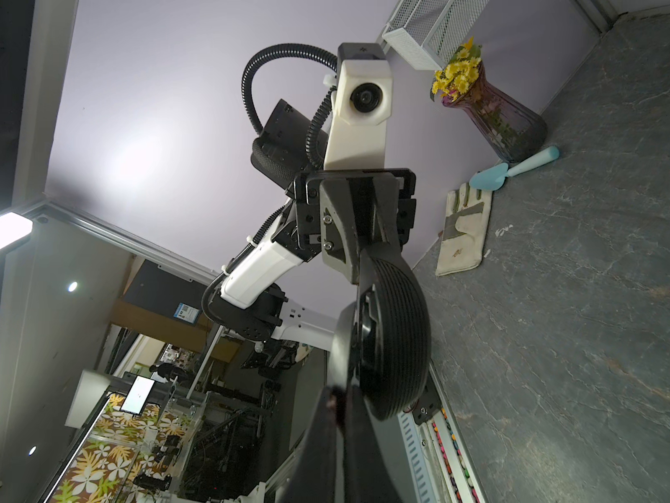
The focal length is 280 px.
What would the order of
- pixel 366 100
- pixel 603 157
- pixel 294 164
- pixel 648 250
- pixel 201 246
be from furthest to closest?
pixel 201 246, pixel 603 157, pixel 648 250, pixel 294 164, pixel 366 100

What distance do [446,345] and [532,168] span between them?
38.4cm

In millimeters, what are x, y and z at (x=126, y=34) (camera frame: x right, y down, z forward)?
(-422, -408, 559)

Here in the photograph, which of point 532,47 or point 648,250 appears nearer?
point 648,250

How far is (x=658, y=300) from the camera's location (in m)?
0.34

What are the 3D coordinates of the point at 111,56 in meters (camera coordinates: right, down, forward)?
(-0.463, -0.376, 0.574)

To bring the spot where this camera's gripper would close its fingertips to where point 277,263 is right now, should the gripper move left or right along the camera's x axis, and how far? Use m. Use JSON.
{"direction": "left", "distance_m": 0.074}

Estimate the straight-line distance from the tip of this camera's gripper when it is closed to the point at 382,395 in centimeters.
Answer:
1.8

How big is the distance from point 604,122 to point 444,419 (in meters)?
0.57

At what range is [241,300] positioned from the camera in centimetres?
42.8

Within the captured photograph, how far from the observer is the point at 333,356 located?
0.10m

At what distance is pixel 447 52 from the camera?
495 millimetres

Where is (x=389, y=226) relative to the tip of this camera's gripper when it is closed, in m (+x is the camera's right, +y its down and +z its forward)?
(0.035, -0.064, 0.088)

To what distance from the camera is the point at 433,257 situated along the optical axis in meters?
0.74

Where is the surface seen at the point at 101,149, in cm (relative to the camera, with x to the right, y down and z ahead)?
(-54.7, -22.3, 65.5)

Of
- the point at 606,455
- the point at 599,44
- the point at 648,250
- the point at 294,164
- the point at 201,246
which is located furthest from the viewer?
the point at 201,246

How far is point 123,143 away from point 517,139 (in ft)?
2.88

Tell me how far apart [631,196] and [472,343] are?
1.051 ft

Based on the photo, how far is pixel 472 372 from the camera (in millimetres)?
513

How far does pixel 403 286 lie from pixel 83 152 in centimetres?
85.1

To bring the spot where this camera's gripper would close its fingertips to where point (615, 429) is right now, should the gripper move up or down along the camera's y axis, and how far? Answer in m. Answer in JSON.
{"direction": "down", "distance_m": 0.144}

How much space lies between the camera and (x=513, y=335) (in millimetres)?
475

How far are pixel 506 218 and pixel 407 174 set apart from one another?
1.533 ft

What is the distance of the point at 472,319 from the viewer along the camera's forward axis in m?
0.56

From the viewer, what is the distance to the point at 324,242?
0.22 meters

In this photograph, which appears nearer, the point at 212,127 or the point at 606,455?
the point at 606,455
